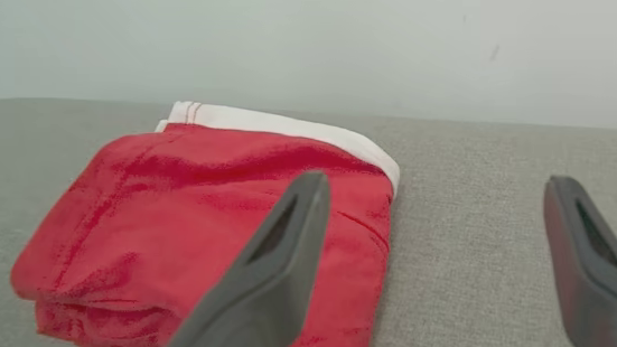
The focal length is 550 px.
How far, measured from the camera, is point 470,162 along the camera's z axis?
0.36 m

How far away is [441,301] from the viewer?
25.4 centimetres

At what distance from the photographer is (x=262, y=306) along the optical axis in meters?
0.08

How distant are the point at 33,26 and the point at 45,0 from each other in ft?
0.17

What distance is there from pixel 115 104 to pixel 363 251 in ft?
1.32

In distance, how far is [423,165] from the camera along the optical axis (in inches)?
14.33

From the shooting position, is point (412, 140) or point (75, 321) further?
point (412, 140)

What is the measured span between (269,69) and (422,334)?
50.2cm

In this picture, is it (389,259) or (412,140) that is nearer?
(389,259)

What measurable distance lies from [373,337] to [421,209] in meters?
0.10

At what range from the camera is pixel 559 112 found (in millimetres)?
549

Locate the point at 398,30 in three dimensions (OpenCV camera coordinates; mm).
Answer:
(94, -157, 588)

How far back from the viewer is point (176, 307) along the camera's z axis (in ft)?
0.75

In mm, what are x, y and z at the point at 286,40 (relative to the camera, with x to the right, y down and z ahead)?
(-27, -157, 658)

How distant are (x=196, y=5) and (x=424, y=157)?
426 millimetres

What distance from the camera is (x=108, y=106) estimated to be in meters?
0.58

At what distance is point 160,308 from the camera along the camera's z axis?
23.7 cm

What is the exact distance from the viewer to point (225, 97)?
0.74 m

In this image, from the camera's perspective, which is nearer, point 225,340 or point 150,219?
point 225,340

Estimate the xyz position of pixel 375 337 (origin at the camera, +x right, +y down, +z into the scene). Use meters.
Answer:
(0.029, 0.073, 0.246)

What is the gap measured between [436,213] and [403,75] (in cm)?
33.1

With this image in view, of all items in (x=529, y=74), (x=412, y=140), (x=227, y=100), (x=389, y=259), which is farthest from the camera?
(x=227, y=100)

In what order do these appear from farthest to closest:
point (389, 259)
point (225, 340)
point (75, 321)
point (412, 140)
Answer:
1. point (412, 140)
2. point (389, 259)
3. point (75, 321)
4. point (225, 340)
